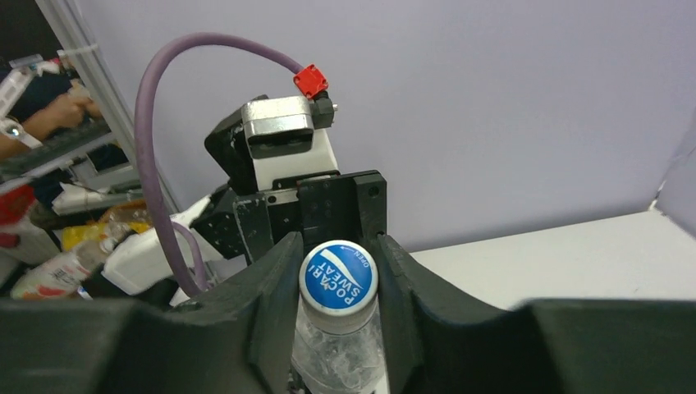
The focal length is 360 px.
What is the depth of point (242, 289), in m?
0.087
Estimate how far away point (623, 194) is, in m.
0.785
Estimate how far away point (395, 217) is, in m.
0.762
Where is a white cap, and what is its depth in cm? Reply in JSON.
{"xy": [339, 268], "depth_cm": 13.0}
